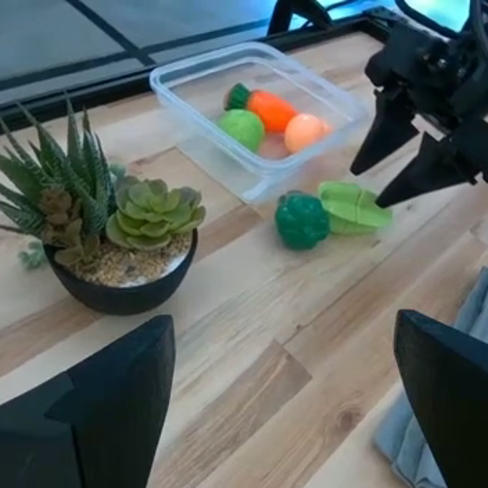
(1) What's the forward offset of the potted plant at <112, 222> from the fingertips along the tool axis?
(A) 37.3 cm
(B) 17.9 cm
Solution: B
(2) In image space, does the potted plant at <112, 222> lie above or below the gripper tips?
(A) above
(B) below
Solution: A
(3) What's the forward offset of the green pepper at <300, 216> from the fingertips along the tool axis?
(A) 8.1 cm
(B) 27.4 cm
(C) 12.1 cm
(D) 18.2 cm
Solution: B
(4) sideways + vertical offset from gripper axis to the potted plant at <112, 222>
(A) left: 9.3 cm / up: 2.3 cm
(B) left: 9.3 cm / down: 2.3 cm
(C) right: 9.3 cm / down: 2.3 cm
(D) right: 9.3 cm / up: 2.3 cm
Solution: B
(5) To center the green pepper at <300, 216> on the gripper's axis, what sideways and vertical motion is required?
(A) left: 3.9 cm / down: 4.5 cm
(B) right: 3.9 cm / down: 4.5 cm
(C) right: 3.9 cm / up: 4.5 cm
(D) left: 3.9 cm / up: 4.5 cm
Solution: B
